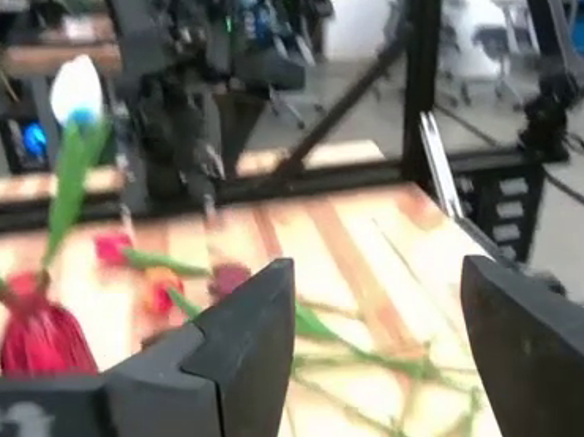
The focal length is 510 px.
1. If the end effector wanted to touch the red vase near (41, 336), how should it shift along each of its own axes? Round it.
9 inches to the left; 7 inches down; 8 inches forward
